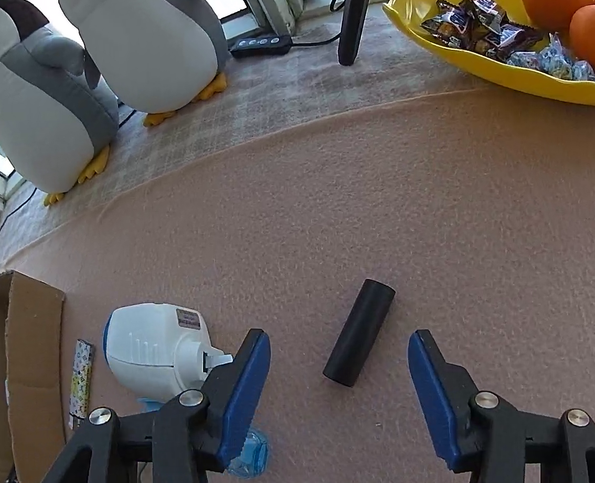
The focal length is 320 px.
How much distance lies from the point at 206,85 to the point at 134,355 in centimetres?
25.1

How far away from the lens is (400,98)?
0.678 ft

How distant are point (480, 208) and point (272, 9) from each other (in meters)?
0.273

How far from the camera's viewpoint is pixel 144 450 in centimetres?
6.4

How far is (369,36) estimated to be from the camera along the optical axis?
0.251m

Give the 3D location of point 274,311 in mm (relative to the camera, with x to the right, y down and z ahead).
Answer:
(-13, 39, 178)

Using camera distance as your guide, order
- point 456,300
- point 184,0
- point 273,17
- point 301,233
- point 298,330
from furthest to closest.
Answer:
point 273,17, point 184,0, point 301,233, point 298,330, point 456,300

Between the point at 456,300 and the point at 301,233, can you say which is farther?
the point at 301,233

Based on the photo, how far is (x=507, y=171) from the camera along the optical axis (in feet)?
0.520

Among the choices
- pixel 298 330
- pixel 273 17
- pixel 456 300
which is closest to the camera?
pixel 456 300

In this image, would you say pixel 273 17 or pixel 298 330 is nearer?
pixel 298 330

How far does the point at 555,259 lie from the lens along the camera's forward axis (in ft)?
0.427

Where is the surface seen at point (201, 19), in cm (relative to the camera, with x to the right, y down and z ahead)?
(-9.2, -19.7, 23.1)

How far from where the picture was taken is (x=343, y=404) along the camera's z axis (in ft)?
0.475

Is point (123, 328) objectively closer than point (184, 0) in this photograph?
Yes

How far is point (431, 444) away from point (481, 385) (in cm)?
3.7

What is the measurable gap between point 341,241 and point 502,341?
101 millimetres

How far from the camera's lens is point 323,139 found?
0.700 ft

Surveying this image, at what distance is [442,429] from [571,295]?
116mm

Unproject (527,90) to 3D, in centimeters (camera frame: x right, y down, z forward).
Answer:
(13.7, -9.6, 14.6)

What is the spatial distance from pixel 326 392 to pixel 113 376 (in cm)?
16.8

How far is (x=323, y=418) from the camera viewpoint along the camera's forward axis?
145 mm

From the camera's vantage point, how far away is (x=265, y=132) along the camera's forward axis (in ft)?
0.784
